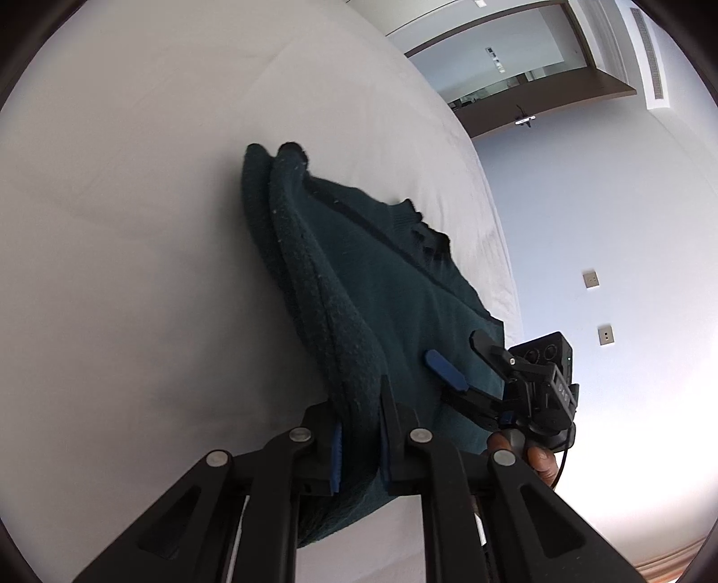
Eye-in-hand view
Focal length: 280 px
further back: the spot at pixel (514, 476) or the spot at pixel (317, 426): spot at pixel (317, 426)
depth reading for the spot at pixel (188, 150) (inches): 4.7
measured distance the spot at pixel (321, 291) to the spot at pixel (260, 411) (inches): 2.8
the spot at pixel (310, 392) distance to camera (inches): 6.0
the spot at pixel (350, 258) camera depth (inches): 7.3
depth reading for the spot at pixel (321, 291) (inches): 4.3
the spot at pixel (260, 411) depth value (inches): 5.0
